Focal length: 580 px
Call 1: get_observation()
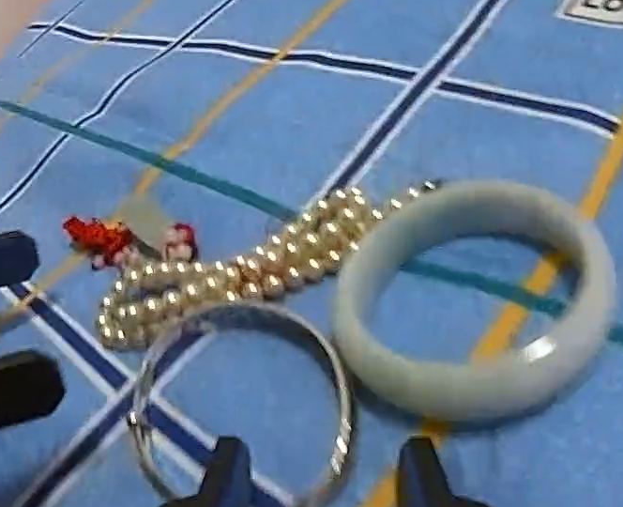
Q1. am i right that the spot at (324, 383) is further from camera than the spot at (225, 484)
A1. Yep

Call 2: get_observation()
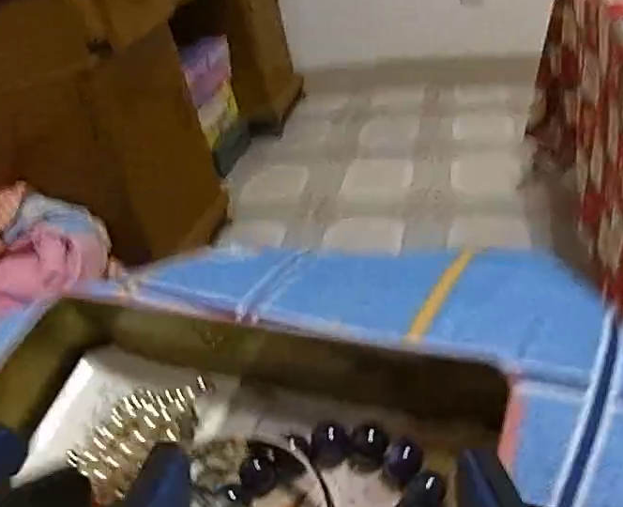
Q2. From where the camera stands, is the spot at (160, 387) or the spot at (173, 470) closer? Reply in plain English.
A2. the spot at (173, 470)

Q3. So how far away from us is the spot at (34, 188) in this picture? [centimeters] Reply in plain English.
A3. About 116.6 centimeters from the camera.

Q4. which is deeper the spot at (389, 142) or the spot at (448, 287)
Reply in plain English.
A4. The spot at (389, 142), by depth.

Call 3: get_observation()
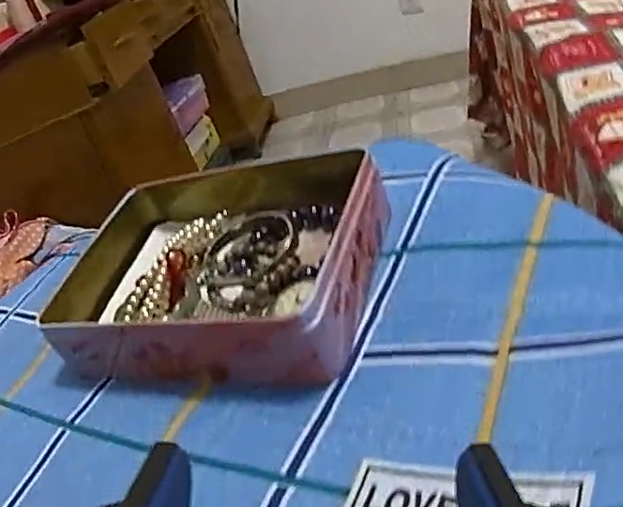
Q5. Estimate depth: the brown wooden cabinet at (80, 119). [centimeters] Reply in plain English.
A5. Roughly 119.3 centimeters.

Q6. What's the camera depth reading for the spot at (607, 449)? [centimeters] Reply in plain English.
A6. That's 18.3 centimeters.

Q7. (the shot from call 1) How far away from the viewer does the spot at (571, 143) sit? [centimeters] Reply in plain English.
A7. The depth is 17.2 centimeters.

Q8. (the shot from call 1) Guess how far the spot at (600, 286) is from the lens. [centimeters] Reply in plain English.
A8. Roughly 12.1 centimeters.

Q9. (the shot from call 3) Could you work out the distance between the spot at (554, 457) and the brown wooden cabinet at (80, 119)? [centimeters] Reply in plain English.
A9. approx 122.9 centimeters

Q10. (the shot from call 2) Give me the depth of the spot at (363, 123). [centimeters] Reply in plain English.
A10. Approximately 188.9 centimeters.

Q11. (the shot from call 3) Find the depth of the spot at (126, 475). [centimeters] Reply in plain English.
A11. I'd say 27.1 centimeters.

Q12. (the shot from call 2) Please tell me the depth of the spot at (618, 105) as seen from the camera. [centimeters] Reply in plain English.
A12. I'd say 64.3 centimeters.

